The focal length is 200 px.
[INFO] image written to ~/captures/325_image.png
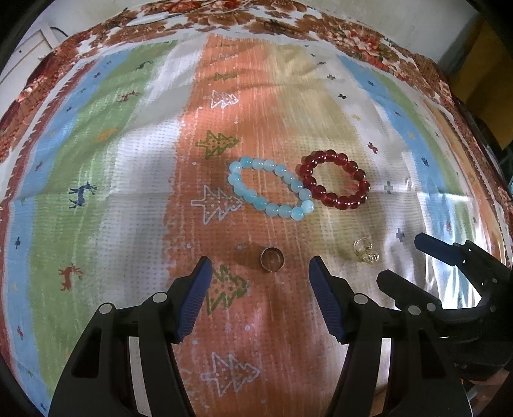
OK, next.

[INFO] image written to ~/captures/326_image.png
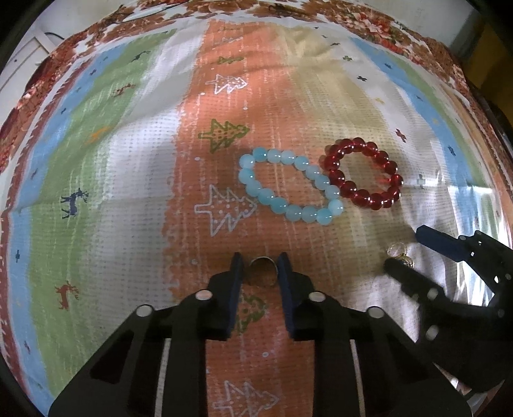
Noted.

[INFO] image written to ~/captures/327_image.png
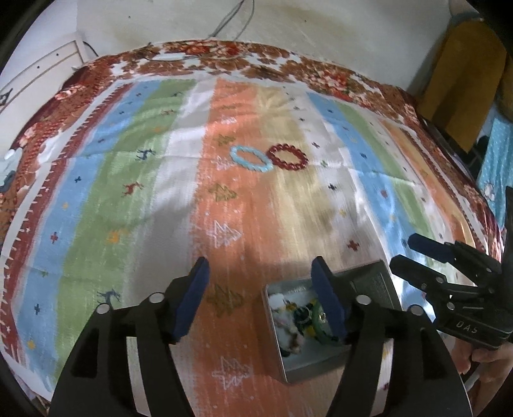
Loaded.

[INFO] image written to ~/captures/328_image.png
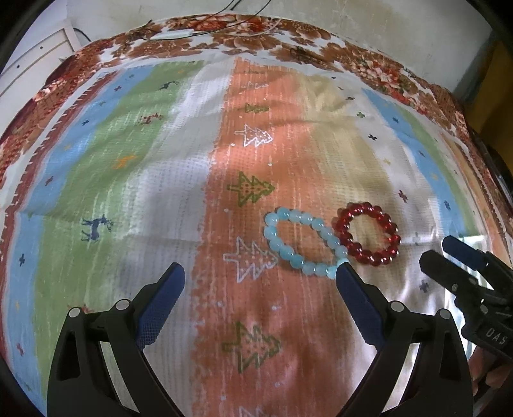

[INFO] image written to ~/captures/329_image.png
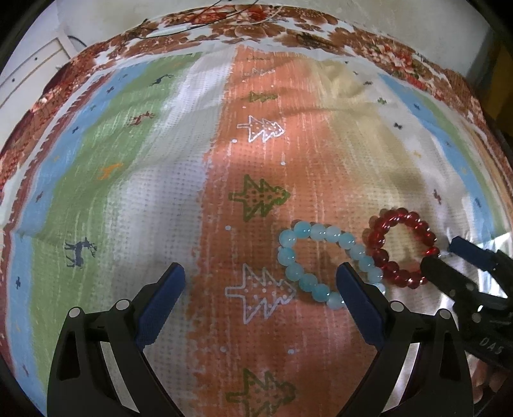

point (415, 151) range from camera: 17.7 cm
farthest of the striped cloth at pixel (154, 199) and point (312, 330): the striped cloth at pixel (154, 199)
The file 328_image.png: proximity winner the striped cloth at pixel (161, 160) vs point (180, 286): point (180, 286)
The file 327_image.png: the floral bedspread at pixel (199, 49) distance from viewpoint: 63.1 cm
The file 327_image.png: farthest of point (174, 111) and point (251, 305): point (174, 111)
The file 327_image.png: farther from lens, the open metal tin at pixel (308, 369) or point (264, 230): point (264, 230)
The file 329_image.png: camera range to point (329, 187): 14.4 cm
